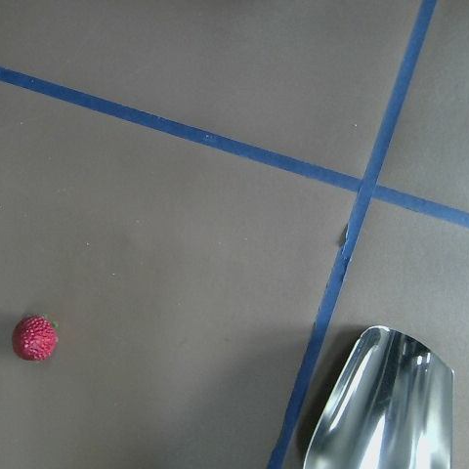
Quick check: width of the strawberry? Roughly is fine.
0.03 m.
Estimate how far from the lens the strawberry is. Roughly is fine.
0.31 m.
The metal scoop near (378, 405) is how far from the strawberry near (33, 339)? Roughly is fine.
0.24 m.
